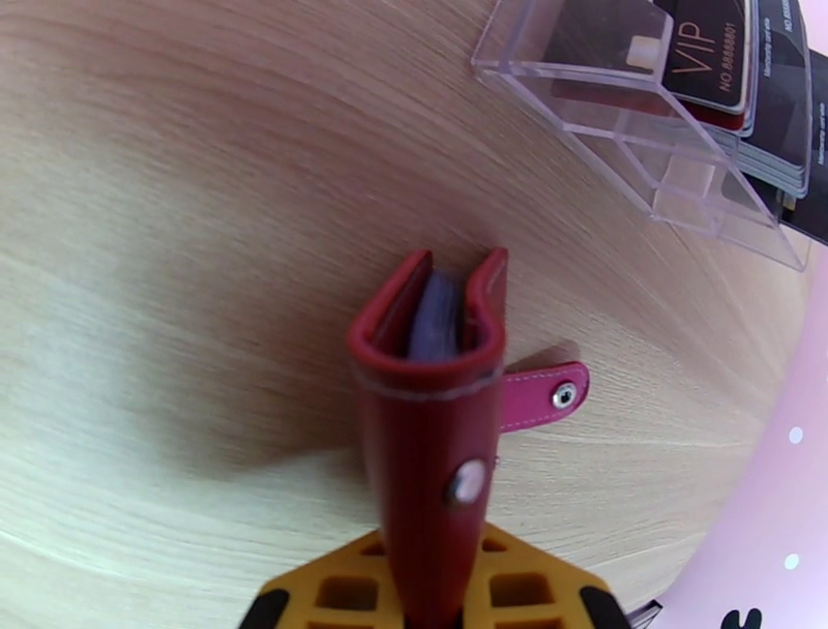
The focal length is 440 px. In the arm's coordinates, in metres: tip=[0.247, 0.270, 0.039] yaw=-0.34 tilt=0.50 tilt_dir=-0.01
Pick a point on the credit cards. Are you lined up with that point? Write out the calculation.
Credit cards: pixel (714, 53)
Going straight down, the gripper lands at: (378, 461)
Gap right in the picture ≈ 0.067 m
Gap up in the picture ≈ 0.115 m
Picture right, in the arm's axes = (cos(yaw), sin(yaw)) = (cos(-0.34), sin(-0.34)) = (0.943, -0.333)
Picture up, in the arm's axes = (-sin(yaw), cos(yaw)) = (0.333, 0.943)
Move = gap right × picture right + gap up × picture up = 0.067 × (0.943, -0.333) + 0.115 × (0.333, 0.943) = (0.101, 0.086) m
Goal = tip + move = (0.247, 0.270) + (0.101, 0.086) = (0.348, 0.356) m
Distance to move = √(0.101² + 0.086²) = 0.133 m
Lined up (within 0.02 m)? 0.133 ≥ 0.02, so no
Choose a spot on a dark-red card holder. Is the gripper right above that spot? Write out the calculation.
Dark-red card holder: pixel (435, 456)
Going straight down, the gripper lands at: (378, 461)
Gap right in the picture ≈ -0.015 m (as if seen from straight overhead; perspective puts the point's pixel right of the landing spot)
Gap up in the picture ≈ 0.047 m
Picture right, in the arm's axes = (cos(yaw), sin(yaw)) = (cos(-0.34), sin(-0.34)) = (0.943, -0.333)
Picture up, in the arm's axes = (-sin(yaw), cos(yaw)) = (0.333, 0.943)
Move = gap right × picture right + gap up × picture up = -0.015 × (0.943, -0.333) + 0.047 × (0.333, 0.943) = (0.002, 0.049) m
Goal = tip + move = (0.247, 0.270) + (0.002, 0.049) = (0.249, 0.319) m
Distance to move = √(0.002² + 0.049²) = 0.049 m
Lined up (within 0.02 m)? 0.049 ≥ 0.02, so no
